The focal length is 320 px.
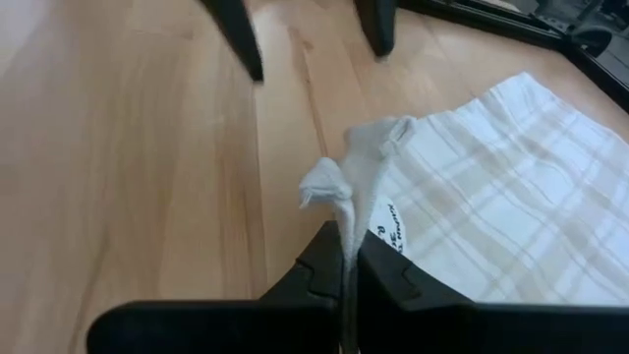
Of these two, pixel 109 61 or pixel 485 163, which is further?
pixel 485 163

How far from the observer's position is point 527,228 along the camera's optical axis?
0.731ft

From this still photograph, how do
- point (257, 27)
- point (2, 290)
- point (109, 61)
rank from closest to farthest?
point (2, 290)
point (109, 61)
point (257, 27)

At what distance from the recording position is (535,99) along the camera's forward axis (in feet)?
1.223

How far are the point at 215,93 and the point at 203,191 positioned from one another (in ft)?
0.262

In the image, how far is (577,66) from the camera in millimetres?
507

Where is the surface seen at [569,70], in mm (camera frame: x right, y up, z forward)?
(389, 169, 485)

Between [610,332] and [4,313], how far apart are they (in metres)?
0.164

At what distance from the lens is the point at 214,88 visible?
21.5 centimetres

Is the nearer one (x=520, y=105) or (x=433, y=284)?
(x=433, y=284)

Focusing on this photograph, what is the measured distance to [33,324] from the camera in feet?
0.366

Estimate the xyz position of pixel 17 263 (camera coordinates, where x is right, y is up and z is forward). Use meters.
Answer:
(-0.115, -0.032, 0.121)

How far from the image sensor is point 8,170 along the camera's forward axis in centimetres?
14.1

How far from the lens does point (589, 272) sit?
0.214 meters

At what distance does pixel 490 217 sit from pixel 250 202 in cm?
16.3

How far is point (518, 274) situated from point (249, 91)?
0.211m

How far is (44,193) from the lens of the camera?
0.459 feet

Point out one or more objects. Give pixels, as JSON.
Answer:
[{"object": "small printed tag", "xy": [388, 221]}]
